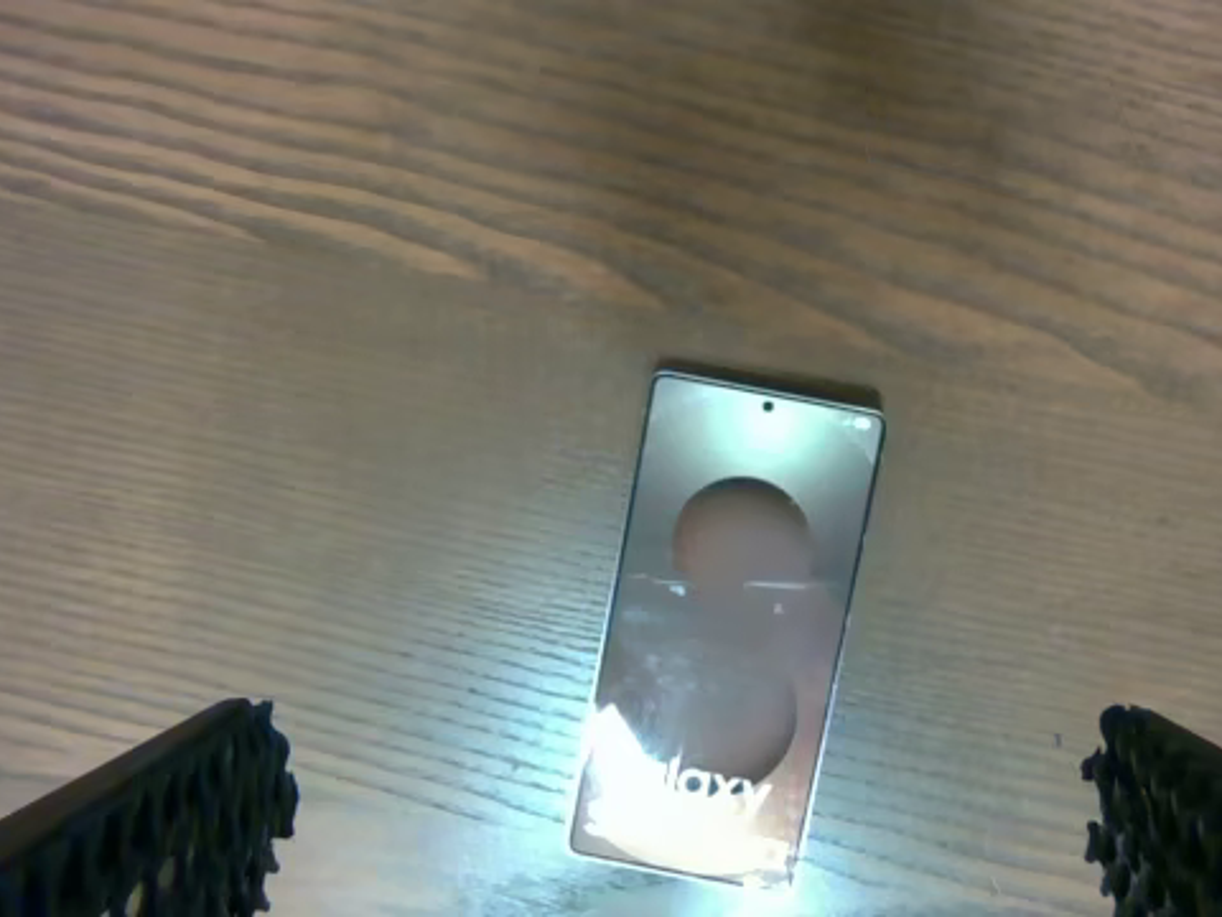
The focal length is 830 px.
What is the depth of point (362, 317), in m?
0.271
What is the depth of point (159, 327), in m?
0.271
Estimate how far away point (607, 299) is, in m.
0.271
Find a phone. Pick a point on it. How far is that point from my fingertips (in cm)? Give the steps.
Where the fingertips would meet: pixel (700, 752), depth ≈ 9.5 cm
Phone: pixel (757, 469), depth ≈ 26.5 cm
Forward = object depth − fingertip depth = 26.5 − 9.5 = 17.0 cm
Right of the fingertips ≈ 1.6 cm
Down from the fingertips ≈ -3.0 cm
Distance = √(forward² + right² + down²) = √(17.0² + 1.6² + (-3.0)²) = 17.3 cm
